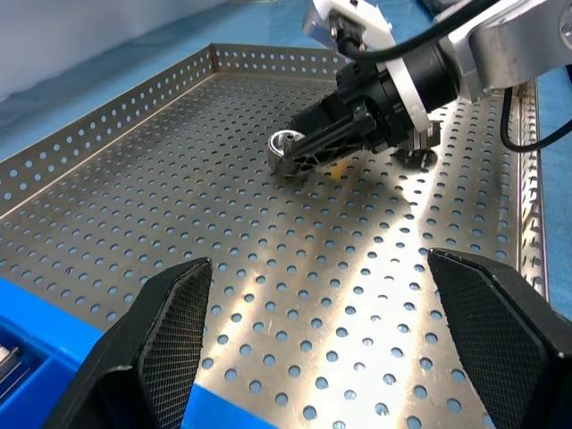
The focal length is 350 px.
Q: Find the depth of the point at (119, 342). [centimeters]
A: 6.5 centimeters
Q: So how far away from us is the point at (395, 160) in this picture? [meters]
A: 0.309 meters
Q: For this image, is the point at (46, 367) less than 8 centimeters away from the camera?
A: No
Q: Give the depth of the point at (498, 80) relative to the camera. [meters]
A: 0.214 meters
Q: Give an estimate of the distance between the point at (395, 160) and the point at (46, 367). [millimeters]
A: 283 millimeters
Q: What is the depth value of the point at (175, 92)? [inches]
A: 17.7 inches
